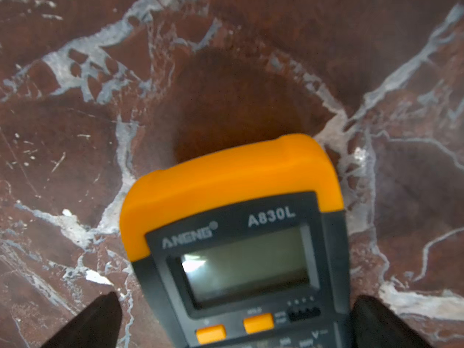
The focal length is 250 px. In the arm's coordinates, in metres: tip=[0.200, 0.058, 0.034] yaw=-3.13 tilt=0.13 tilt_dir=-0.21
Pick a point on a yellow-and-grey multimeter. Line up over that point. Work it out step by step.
Yellow-and-grey multimeter: pixel (233, 222)
Where the gripper would land: (234, 305)
Error right in the image ≈ -0.001 m
Error up in the image ≈ 0.039 m
Image right, in the arm's axes = (cos(yaw), sin(yaw)) = (cos(-3.13), sin(-3.13)) = (-1.000, -0.012)
Image up, in the arm's axes = (-sin(yaw), cos(yaw)) = (0.012, -1.000)
Move = error right × image right + error up × image up = -0.001 × (-1.000, -0.012) + 0.039 × (0.012, -1.000) = (0.001, -0.039) m
Goal = tip + move = (0.200, 0.058) + (0.001, -0.039) = (0.201, 0.019) m
Length of the move = √(0.001² + (-0.039)²) = 0.039 m
Already lined up (within 0.02 m)? 0.039 ≥ 0.02, so no
